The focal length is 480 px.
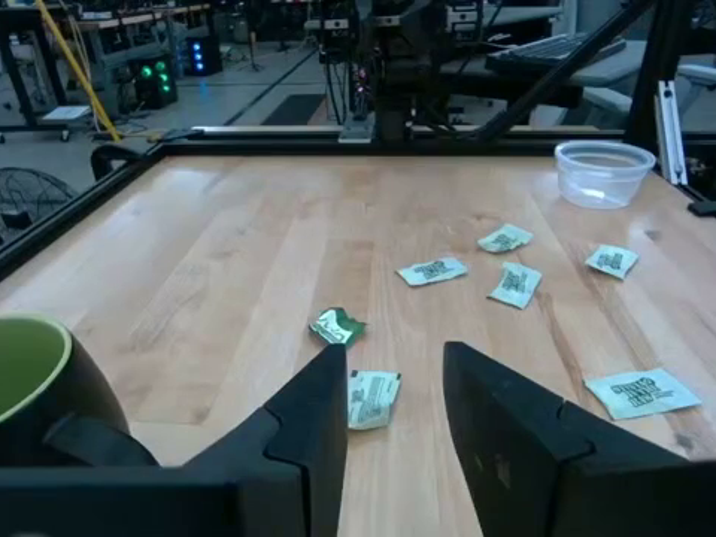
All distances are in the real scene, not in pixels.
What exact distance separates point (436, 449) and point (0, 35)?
15.765 feet

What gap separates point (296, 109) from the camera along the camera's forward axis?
455.0 cm

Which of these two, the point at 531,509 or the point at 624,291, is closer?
the point at 531,509

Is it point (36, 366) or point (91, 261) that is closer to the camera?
point (36, 366)

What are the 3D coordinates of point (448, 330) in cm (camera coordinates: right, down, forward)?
(6.9, 4.8, 37.3)

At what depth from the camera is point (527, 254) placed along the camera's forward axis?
18.53 inches

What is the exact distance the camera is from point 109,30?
462.6 cm

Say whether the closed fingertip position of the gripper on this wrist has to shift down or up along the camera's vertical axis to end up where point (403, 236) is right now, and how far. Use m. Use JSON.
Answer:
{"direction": "up", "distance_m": 0.054}

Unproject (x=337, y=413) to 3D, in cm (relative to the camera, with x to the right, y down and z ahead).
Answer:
(-0.3, 2.4, 8.1)

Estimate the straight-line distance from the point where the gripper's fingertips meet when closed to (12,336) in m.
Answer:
0.195

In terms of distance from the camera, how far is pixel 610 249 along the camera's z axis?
473mm

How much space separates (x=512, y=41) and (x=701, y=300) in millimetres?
1046

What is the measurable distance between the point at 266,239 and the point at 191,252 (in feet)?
0.253

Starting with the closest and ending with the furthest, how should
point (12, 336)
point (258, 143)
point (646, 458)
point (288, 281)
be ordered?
1. point (646, 458)
2. point (12, 336)
3. point (288, 281)
4. point (258, 143)

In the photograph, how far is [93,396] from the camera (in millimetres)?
199

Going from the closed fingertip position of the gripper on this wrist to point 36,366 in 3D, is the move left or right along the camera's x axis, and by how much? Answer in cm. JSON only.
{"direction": "left", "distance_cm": 15.5}

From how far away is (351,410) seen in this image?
30.2cm

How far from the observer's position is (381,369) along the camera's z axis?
0.336m

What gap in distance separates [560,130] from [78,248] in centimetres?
71.0

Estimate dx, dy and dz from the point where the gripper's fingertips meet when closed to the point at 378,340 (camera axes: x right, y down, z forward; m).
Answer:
(0.007, 0.034, 0.254)

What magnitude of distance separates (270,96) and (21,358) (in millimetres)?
5248

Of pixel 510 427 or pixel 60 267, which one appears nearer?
pixel 510 427

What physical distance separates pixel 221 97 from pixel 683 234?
5.255m

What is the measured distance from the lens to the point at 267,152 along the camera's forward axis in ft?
2.485

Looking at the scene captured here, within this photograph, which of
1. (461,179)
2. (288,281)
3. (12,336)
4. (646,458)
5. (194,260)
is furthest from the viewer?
(461,179)

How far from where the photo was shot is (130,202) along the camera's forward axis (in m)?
0.609

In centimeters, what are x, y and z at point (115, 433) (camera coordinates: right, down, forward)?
(-9.8, 6.6, 19.1)
